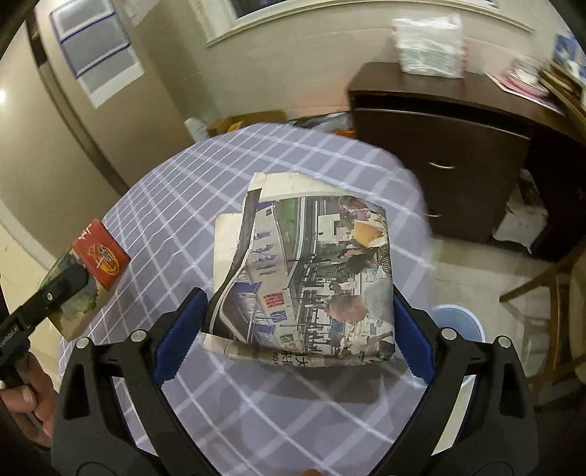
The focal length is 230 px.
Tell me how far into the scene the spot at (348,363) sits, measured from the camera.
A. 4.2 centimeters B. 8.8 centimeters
B
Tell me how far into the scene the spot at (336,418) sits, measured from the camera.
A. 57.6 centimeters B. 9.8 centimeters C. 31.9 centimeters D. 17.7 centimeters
B
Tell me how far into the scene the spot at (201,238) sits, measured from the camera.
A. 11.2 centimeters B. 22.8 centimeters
B
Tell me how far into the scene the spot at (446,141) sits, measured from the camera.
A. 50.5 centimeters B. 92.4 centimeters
A
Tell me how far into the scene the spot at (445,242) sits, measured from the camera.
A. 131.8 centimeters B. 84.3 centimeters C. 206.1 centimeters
B
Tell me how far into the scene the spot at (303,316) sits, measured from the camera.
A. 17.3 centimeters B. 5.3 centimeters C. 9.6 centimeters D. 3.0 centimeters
C
